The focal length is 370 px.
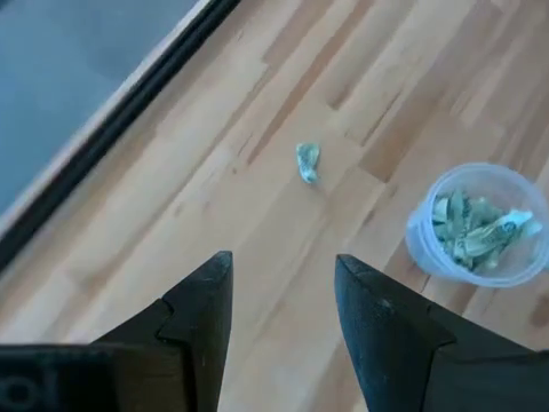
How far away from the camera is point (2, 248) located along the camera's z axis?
36.3 cm

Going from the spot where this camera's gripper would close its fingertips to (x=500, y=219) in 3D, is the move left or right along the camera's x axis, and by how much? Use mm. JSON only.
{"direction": "right", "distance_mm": 191}

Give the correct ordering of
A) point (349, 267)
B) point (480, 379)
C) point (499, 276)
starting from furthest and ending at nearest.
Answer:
point (499, 276), point (349, 267), point (480, 379)

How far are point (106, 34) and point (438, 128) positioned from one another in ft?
4.817

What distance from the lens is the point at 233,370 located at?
35.6 centimetres

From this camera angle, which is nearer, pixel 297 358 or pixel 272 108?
pixel 297 358

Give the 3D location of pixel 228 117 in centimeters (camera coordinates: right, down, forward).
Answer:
(-5.4, -10.3, 43.0)

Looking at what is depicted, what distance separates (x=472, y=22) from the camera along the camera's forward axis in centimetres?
48.2

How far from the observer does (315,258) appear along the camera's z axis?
39.0 centimetres

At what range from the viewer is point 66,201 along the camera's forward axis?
0.393 metres

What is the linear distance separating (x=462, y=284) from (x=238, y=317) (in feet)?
0.764

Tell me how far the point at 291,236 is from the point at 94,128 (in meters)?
0.248

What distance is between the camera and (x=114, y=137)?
1.347 feet

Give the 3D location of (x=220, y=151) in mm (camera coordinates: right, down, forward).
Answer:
(-62, -61, 418)

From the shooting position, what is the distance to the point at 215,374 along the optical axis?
0.090 meters

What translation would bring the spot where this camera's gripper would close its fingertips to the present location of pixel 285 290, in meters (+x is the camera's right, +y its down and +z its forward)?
(0.006, 0.066, 0.270)

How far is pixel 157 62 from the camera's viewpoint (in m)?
0.426

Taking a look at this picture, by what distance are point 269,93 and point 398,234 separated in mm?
218

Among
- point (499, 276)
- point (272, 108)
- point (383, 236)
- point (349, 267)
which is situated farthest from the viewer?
point (272, 108)

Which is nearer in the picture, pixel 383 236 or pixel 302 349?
pixel 302 349

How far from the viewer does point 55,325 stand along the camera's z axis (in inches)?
14.14

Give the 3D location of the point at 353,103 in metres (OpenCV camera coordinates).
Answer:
(0.093, -0.120, 0.442)

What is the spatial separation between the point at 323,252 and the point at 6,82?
1.568 m

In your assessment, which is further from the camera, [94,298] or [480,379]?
[94,298]

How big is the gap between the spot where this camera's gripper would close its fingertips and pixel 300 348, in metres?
0.283

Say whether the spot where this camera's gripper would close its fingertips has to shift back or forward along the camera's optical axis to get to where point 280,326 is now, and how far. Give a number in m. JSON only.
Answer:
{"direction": "forward", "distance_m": 0.260}

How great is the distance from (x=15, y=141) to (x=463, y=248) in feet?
4.991
